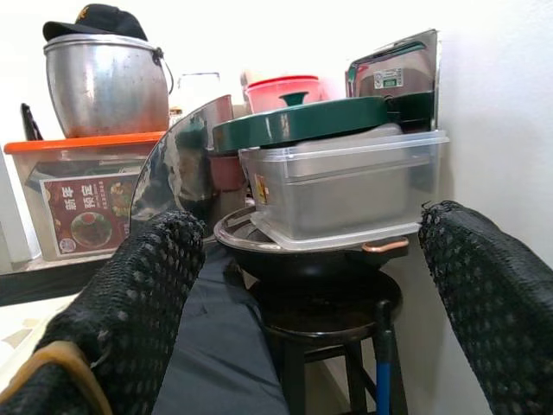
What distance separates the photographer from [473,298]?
0.241 feet

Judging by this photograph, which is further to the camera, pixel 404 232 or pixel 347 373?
pixel 347 373

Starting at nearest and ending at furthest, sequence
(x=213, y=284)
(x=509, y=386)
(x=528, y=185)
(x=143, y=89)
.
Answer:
(x=509, y=386)
(x=528, y=185)
(x=213, y=284)
(x=143, y=89)

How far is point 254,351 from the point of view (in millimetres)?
456

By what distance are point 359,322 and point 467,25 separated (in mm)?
481

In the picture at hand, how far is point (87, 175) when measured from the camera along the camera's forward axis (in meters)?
0.86

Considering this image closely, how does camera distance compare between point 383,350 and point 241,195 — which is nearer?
point 383,350

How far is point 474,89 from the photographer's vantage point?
530 millimetres

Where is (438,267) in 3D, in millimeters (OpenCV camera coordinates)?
(42, 16, 88)

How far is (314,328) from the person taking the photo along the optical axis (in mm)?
525

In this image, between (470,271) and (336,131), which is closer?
(470,271)

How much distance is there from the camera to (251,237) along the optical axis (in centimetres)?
67.8

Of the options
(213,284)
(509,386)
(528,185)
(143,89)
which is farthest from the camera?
(143,89)

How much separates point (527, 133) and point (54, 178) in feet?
3.13

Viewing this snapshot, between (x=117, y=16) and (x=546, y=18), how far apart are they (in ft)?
3.02

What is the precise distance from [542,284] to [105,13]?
1.09 metres

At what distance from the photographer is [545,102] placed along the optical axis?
443 millimetres

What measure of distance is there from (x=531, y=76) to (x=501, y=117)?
6.0cm

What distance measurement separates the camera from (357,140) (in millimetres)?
528

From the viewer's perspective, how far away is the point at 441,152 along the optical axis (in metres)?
0.55

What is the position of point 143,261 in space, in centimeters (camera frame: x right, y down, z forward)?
(-2.6, 1.2, 7.1)

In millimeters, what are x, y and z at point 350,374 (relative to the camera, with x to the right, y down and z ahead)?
(173, 386, 785)

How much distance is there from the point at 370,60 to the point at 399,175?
13.97 inches
